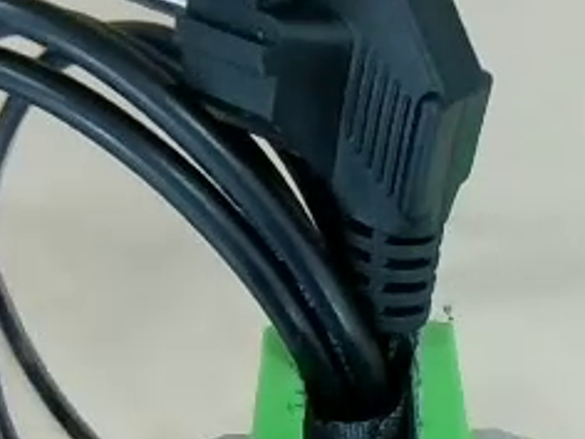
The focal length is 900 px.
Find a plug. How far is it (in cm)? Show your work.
Pixel: (323, 38)
Opposite edges: (278, 151), (457, 14)
Size in the image = √((457 - 278)² + (151 - 14)²) = 225 px
Actual size ≈ 3.1 cm
Depth = focal length × actual size / size in the image = 900 × 3.1 / 225 = 12.4 cm
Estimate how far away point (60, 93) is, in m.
0.125
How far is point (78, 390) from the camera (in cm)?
34.3
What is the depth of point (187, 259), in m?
0.318
